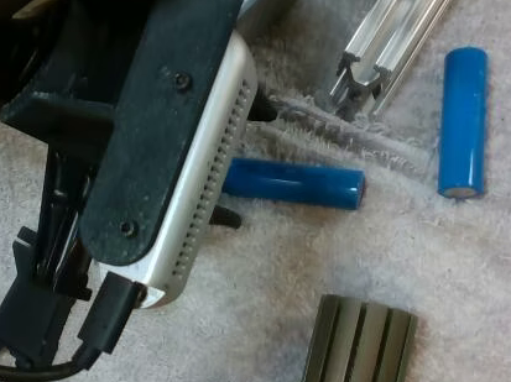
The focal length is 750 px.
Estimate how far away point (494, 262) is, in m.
0.322
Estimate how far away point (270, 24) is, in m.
0.379
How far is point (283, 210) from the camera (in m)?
0.359
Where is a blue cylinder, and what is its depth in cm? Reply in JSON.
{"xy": [462, 145], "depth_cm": 32.1}
